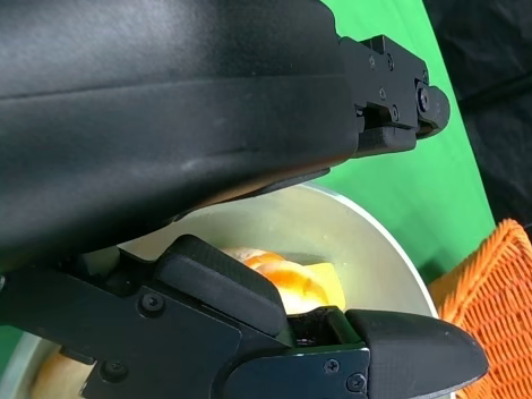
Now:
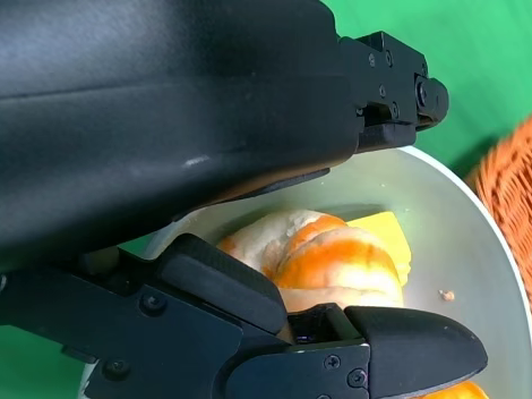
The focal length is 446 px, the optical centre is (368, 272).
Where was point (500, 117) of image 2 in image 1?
[438, 239]
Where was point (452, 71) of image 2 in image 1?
[396, 204]
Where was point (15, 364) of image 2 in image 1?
out of view
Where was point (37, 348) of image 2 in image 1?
out of view
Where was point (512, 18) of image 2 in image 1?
[444, 150]
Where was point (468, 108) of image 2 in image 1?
[410, 237]
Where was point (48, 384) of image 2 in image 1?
out of view
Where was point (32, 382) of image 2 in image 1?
out of view
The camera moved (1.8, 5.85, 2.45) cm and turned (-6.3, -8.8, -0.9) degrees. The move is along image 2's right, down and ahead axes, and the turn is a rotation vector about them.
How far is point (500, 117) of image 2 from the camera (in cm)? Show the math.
Same point in image 1: (438, 239)
Lens distortion: small
Without the rotation = (438, 239) rotated by (6.3, 8.8, 0.9) degrees = (513, 189)
Parallax in y = 189 − 117 = 72 px
Pixels from centre = 189 − 272 = -83 px
Depth = (focal length × move down − pixels from centre × move ahead) ÷ parallax = (446 × 5.85 − (-83) × 2.45) ÷ 72 = (2609.1 − (-203.35)) ÷ 72 = 2812.45 ÷ 72 = 39.1 cm
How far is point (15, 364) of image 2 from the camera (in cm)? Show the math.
Same point in image 1: out of view, so can't triangulate
Estimated depth ≈ 16.8 cm
